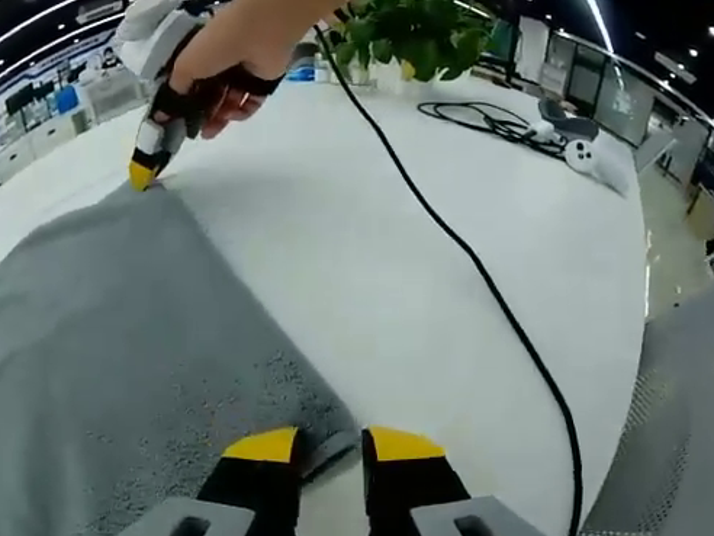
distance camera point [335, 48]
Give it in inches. 22.5 in
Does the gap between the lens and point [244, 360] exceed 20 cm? no
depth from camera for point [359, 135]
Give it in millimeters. 390 mm
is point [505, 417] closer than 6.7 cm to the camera no
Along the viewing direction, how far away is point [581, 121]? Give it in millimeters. 475 mm
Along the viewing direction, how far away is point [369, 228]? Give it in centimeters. 23.1 cm
